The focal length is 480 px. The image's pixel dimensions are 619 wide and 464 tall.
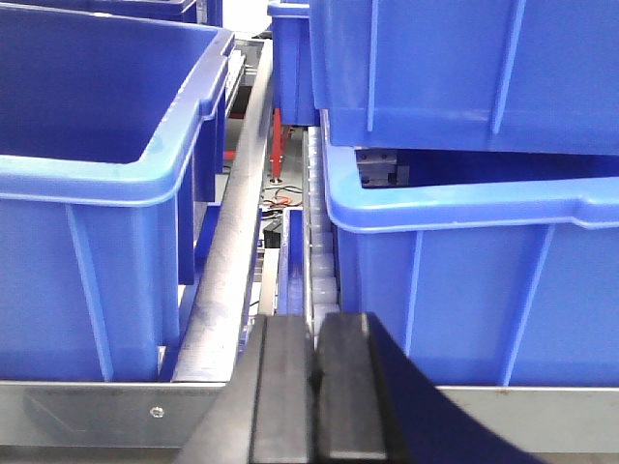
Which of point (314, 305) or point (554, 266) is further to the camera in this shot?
point (314, 305)

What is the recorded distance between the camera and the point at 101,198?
0.225m

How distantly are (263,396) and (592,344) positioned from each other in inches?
11.56

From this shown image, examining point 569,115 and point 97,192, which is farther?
point 569,115

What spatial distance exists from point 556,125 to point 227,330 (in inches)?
10.31

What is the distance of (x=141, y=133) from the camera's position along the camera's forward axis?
0.565m

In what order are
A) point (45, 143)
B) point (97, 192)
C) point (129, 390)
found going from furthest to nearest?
point (45, 143) → point (129, 390) → point (97, 192)

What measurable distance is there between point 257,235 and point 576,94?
0.904ft

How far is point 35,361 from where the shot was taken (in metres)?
0.289

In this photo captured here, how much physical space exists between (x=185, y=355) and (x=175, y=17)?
0.448 m

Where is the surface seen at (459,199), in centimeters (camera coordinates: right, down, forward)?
(7.6, -0.8, 24.1)

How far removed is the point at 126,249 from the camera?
25.0cm

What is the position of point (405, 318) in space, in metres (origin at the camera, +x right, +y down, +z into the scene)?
(0.059, 0.063, 0.292)

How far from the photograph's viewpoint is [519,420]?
33.1 centimetres

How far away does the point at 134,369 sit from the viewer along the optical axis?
0.980 ft

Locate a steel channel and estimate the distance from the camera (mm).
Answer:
(237, 214), 446 mm

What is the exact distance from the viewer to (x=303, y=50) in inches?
25.05

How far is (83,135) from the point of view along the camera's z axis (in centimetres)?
56.4
